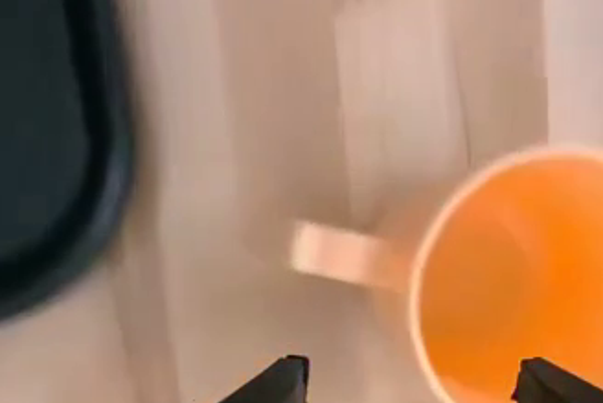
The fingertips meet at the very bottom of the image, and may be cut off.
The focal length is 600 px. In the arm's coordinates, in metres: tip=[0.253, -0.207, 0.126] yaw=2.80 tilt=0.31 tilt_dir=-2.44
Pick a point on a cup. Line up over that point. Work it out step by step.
Cup: at (556, 291)
Where the gripper would land: (340, 301)
Offset right in the picture ≈ 0.085 m
Offset up in the picture ≈ 0.005 m
Picture right, in the arm's axes = (cos(yaw), sin(yaw)) = (cos(2.80), sin(2.80)) = (-0.942, 0.335)
Picture up, in the arm's axes = (-sin(yaw), cos(yaw)) = (-0.335, -0.942)
Move = offset right * picture right + offset up * picture up = 0.085 * (-0.942, 0.335) + 0.005 * (-0.335, -0.942) = (-0.082, 0.024) m
New position = tip + move = (0.253, -0.207) + (-0.082, 0.024) = (0.171, -0.183) m
Distance to move = sqrt((-0.082)^2 + 0.024^2) = 0.085 m
Already lined up (within 0.02 m)? 0.085 >= 0.02, so no
